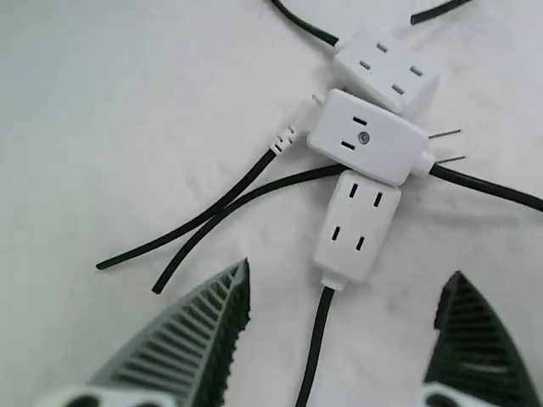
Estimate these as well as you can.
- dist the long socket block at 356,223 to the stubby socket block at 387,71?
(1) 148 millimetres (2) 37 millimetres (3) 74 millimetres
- 3
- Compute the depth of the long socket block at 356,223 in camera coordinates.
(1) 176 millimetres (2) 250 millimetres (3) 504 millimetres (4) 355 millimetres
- 1
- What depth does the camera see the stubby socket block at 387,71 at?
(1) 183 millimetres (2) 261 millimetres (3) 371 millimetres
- 1
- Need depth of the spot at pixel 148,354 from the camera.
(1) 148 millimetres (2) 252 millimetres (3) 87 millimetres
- 3
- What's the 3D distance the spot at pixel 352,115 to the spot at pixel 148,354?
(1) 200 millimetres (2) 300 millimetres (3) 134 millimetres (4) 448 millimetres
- 3
